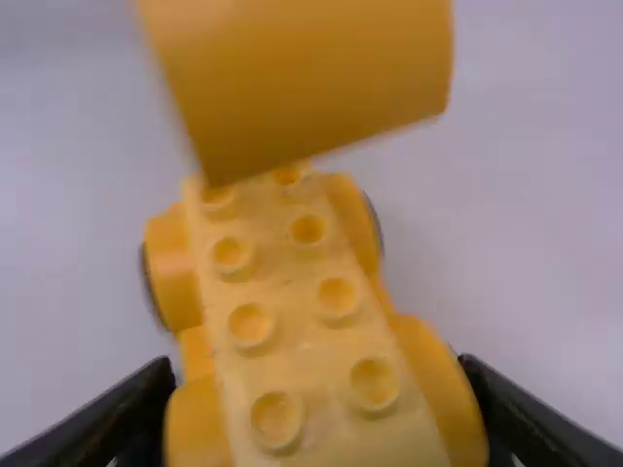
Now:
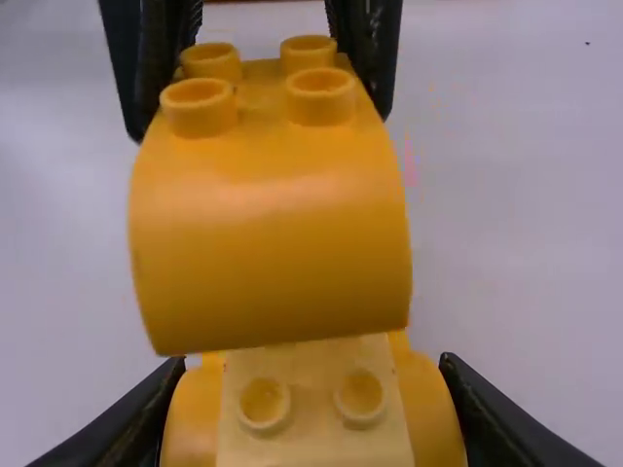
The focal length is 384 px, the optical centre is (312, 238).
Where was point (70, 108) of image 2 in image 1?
out of view
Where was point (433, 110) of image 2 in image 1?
hidden
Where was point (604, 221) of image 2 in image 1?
[514, 170]
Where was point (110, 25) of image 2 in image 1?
moved
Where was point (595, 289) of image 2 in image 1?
[514, 242]
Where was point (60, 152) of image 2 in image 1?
out of view
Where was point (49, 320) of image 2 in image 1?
out of view
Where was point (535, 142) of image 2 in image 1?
hidden
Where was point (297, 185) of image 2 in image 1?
moved
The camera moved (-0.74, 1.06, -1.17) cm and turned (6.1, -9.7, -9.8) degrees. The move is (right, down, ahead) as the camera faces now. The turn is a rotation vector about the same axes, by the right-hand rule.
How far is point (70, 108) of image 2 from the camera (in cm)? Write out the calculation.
Match in image 1: out of view, so can't triangulate
Depth ~ 21.8 cm
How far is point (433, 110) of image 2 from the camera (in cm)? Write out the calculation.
Match in image 1: hidden, so can't triangulate
Depth ~ 20.1 cm
